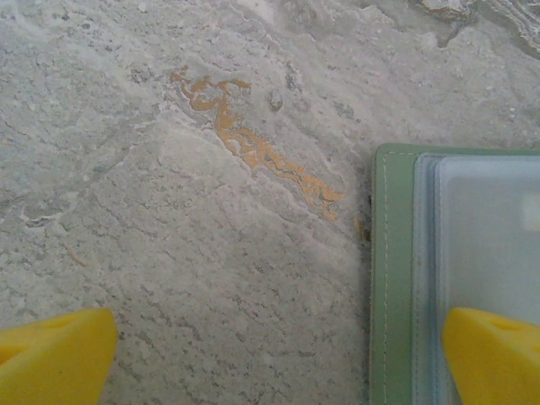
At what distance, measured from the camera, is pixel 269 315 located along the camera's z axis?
104mm

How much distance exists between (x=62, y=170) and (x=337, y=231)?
94 millimetres

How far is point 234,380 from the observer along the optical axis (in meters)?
0.101

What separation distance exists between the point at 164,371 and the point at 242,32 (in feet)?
0.380

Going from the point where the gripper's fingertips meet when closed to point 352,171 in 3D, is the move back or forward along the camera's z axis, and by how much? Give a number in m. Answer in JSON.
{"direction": "forward", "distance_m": 0.017}

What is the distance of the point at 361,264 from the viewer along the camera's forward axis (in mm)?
106

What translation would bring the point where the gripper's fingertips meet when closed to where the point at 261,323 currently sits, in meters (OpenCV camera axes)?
(-0.005, 0.003, 0.011)

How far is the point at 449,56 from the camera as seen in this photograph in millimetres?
116

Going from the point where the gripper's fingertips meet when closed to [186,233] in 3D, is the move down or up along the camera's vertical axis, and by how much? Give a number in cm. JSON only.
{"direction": "up", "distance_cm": 2.5}

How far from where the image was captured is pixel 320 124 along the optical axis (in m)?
0.112

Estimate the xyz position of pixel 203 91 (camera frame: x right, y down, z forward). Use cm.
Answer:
(-2.4, -3.8, 11.4)

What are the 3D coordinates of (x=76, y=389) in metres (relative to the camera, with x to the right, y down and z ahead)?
(-0.047, 0.044, 0.077)

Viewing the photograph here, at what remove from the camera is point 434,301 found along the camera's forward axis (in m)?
0.097

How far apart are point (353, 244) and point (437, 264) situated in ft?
0.083

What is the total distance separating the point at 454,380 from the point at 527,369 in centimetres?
3.1

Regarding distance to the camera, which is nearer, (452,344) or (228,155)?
(452,344)

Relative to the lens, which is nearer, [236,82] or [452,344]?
[452,344]

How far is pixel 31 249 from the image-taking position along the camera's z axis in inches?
4.18

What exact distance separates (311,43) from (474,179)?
0.070 metres

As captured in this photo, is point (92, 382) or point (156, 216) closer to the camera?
point (92, 382)

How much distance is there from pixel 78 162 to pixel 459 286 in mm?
127

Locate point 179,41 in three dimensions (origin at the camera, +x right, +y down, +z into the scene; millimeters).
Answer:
(-33, -57, 116)

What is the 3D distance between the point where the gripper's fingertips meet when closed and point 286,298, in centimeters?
1.3

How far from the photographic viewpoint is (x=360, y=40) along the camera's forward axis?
0.117 meters

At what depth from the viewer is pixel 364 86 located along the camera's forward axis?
0.375ft
